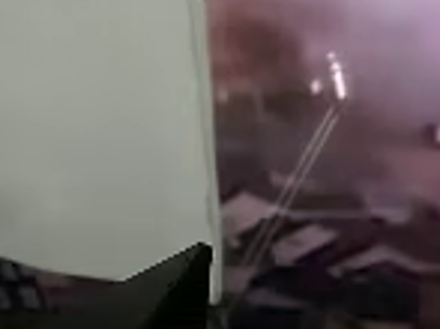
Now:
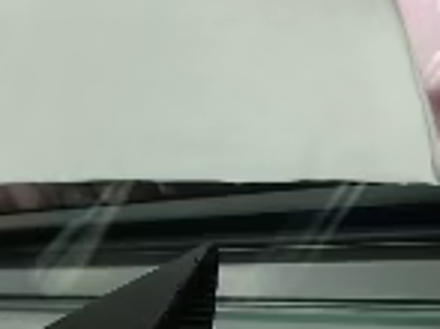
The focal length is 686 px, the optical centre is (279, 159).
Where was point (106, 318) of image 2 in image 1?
on the gripper
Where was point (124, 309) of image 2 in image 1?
on the gripper
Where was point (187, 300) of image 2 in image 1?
on the gripper
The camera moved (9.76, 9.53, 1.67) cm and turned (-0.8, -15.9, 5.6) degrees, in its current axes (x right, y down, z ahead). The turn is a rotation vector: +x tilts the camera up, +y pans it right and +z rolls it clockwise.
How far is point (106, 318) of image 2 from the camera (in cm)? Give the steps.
Match in image 1: it moves with the camera, so can't triangulate
Depth by eye ~ 11.7 cm
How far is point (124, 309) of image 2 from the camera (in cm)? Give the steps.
Match in image 1: it moves with the camera, so can't triangulate
Depth by eye ~ 12.2 cm
